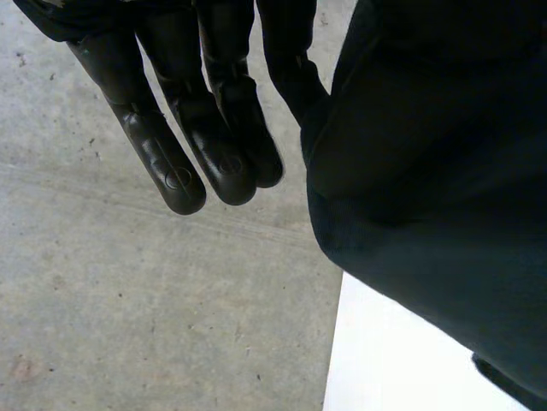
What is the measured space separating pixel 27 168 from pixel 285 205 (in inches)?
15.28

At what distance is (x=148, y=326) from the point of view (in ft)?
1.540

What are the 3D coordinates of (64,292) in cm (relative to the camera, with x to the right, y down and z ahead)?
(-29.2, 11.7, 46.2)

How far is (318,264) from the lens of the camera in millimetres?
527

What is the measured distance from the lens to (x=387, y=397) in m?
0.312

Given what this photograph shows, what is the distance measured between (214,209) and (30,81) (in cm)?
35.0

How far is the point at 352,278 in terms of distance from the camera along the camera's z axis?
47.6 cm

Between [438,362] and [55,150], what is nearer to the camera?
[438,362]

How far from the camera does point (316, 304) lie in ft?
1.682

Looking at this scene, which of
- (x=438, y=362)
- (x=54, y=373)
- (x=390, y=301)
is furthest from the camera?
(x=54, y=373)

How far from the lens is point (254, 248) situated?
517mm

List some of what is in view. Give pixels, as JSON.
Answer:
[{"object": "cloth", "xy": [427, 171]}]

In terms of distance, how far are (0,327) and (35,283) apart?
6.6cm

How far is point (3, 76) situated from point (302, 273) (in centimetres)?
55.3

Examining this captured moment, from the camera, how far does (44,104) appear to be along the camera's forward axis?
51.4 cm

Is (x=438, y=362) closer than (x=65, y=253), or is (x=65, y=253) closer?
(x=438, y=362)

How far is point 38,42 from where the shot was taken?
53.4cm

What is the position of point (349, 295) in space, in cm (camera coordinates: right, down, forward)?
(10.6, 12.4, 47.7)
